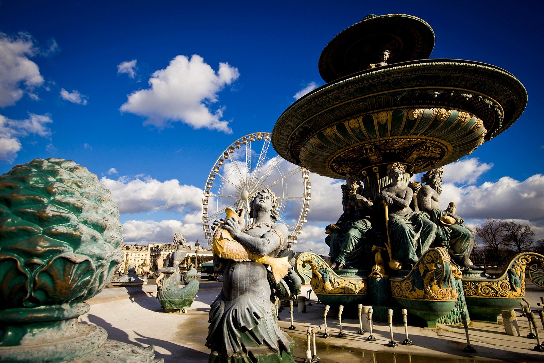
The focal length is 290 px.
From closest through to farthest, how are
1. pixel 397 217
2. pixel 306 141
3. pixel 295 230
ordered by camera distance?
pixel 397 217 < pixel 306 141 < pixel 295 230

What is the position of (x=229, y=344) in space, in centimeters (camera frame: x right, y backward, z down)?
(-37, -253, 140)

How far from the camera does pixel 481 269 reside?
21.1 feet

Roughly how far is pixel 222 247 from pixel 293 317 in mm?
5254

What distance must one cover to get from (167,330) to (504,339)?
5769 millimetres

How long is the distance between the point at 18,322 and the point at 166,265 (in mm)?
9405

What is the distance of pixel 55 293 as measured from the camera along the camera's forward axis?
1.08 meters

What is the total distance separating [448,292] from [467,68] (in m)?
4.31

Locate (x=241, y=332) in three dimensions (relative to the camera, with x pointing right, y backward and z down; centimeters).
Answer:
(-26, -257, 131)

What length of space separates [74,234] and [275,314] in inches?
120

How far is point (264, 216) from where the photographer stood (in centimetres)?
324

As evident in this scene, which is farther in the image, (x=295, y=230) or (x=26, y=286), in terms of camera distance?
(x=295, y=230)

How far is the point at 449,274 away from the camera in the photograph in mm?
5027

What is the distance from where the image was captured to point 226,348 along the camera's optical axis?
2512mm

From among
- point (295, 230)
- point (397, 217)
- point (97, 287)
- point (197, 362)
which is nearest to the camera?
point (97, 287)

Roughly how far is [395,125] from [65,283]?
7.11 m

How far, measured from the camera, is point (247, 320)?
8.37 ft

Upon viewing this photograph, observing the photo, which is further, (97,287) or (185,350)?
(185,350)

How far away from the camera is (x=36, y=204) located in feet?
3.69

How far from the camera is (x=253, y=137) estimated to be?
26891 mm

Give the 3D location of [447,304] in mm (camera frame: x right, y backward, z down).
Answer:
(3053, -5121, 2134)

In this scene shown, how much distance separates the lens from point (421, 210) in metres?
7.28

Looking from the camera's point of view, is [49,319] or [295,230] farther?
[295,230]
